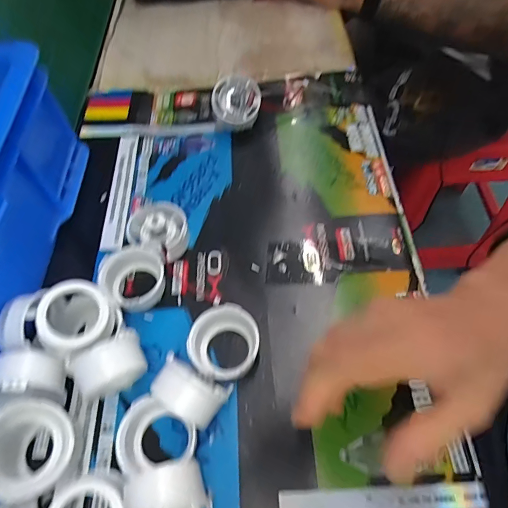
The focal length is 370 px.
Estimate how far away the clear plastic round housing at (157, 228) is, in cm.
35.2
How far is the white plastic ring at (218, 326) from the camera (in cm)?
29.5
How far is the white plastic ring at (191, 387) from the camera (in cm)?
26.7
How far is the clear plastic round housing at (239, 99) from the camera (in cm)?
42.5
